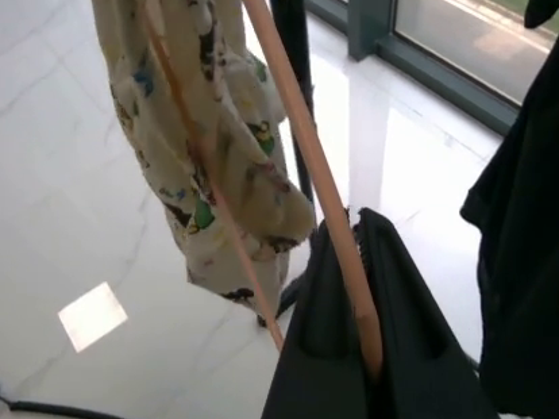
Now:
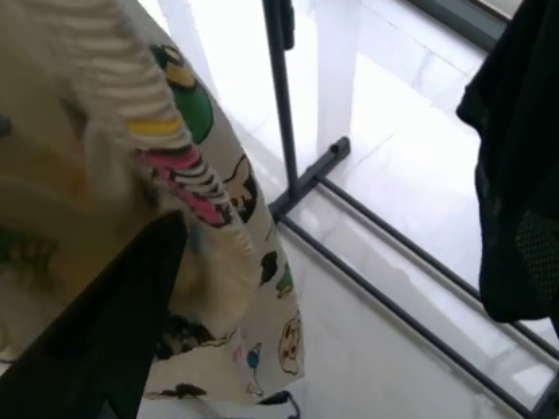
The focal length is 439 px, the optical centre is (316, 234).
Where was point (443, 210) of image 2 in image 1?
[461, 289]
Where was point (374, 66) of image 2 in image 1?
[399, 150]
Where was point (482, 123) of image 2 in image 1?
[482, 223]
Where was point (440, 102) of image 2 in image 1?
[461, 184]
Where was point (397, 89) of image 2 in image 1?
[420, 172]
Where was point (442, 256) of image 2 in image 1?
[458, 335]
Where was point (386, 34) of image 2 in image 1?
[412, 120]
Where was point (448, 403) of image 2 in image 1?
out of view
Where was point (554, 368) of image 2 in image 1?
out of view
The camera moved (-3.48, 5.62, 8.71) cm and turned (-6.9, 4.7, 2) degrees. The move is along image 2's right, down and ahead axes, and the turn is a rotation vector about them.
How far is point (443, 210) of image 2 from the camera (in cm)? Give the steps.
Same point in image 1: (461, 289)
Lens distortion: small
Without the rotation = (461, 289) rotated by (6.9, -4.7, -2) degrees = (422, 231)
Parallax in x = 422 - 443 = -21 px
Pixels from centre = 422 - 316 = 106 px
Depth = (focal length × move right - pixels from centre × move ahead) / parallax = (439 × (-3.48) - 106 × 8.71) / (-21) = (-1527.72 - 923.26) / (-21) = -2450.98 / (-21) = 116.7 cm
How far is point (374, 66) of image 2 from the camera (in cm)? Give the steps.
Same point in image 1: (399, 150)
Lens distortion: small
Without the rotation = (399, 150) rotated by (6.9, -4.7, -2) degrees = (360, 93)
Parallax in y = 93 - 66 = 27 px
Pixels from centre = 93 - 234 = -141 px
Depth = (focal length × move down - pixels from centre × move ahead) / parallax = (439 × 5.62 - (-141) × 8.71) / 27 = (2467.18 - (-1228.11)) / 27 = 3695.29 / 27 = 136.9 cm
